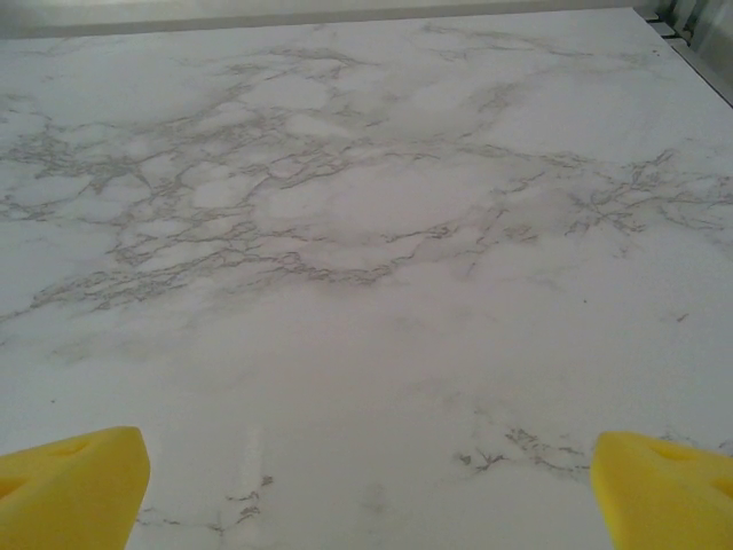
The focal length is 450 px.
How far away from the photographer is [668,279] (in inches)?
7.67

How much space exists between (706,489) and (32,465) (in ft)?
0.34

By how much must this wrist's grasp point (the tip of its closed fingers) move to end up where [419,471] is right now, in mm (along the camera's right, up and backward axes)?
(17, -28, -56)

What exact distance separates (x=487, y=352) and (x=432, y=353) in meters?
0.02

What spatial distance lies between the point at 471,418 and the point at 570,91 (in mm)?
235

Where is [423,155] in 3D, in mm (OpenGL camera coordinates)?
(32, 69, -251)

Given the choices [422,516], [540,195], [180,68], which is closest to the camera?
[422,516]

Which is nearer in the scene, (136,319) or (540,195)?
(136,319)

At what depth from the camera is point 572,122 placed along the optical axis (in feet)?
0.88

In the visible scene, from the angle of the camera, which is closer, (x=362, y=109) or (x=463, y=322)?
(x=463, y=322)

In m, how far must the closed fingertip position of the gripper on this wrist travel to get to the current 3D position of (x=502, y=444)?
0.08

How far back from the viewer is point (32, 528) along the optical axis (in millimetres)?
64

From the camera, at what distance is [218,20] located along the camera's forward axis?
37.0 centimetres

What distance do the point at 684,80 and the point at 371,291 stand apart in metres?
0.27

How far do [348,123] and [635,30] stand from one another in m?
0.24

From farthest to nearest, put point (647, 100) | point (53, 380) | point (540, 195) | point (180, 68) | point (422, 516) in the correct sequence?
point (180, 68) > point (647, 100) > point (540, 195) > point (53, 380) > point (422, 516)

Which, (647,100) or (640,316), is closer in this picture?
(640,316)

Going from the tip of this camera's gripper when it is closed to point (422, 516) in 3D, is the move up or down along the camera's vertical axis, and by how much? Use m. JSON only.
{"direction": "down", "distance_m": 0.038}

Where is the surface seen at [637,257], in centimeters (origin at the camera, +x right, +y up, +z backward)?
(12.3, 1.0, -20.3)

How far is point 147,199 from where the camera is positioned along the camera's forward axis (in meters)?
0.23

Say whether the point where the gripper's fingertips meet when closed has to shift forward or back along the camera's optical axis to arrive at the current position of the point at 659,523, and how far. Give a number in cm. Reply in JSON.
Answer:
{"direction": "back", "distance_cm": 2.0}

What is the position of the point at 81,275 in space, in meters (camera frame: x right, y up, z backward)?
(-0.130, 0.001, -0.204)

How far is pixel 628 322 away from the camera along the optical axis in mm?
182

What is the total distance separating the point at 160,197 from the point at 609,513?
0.23 metres

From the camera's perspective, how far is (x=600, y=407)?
160mm

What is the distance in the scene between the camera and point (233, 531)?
0.14 meters

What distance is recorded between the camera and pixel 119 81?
31.1 cm
